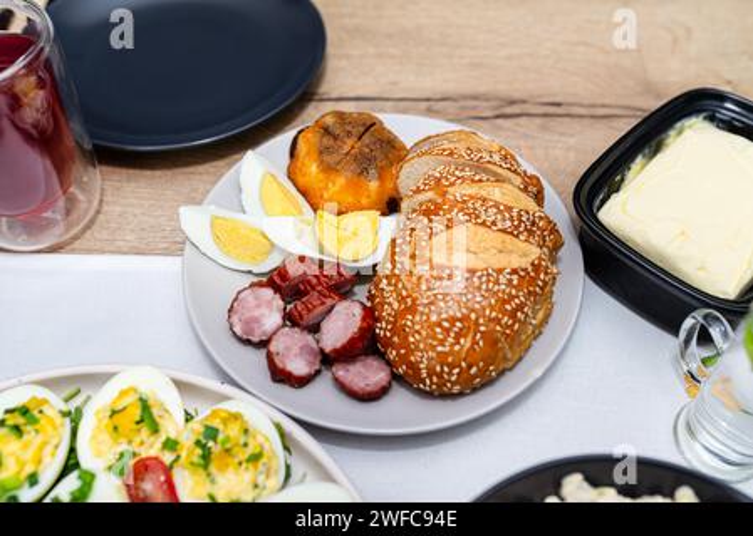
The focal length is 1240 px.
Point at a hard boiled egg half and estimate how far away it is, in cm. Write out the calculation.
Position in the image: (334, 237)
Opposite edges: (264, 230), (389, 238)
Size in pixels = sqrt((389 - 264)^2 + (238 - 230)^2) = 125 px
Actual size ≈ 8.2 cm
Depth = focal length * actual size / size in pixels = 1240 * 8.2 / 125 = 81.3 cm
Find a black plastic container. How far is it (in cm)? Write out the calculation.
Position in the image: (601, 474)
Opposite edges: (487, 491), (748, 498)
Size in pixels = sqrt((748 - 487)^2 + (498 - 491)^2) = 261 px
Actual size ≈ 14.3 cm
Depth = focal length * actual size / size in pixels = 1240 * 14.3 / 261 = 67.9 cm
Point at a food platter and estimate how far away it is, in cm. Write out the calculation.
Position in the image: (401, 399)
Opposite edges: (190, 312), (566, 339)
Size in pixels = sqrt((566 - 190)^2 + (339 - 312)^2) = 377 px
Actual size ≈ 23.0 cm
Depth = focal length * actual size / size in pixels = 1240 * 23.0 / 377 = 75.6 cm
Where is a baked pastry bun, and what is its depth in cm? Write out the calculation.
Position in the image: (347, 163)
Opposite edges: (290, 151), (396, 176)
Size in pixels = sqrt((396 - 290)^2 + (176 - 151)^2) = 109 px
Actual size ≈ 7.4 cm
Depth = focal length * actual size / size in pixels = 1240 * 7.4 / 109 = 84.2 cm
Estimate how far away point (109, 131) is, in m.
0.884
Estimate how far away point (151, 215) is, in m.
0.873
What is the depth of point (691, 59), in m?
0.996
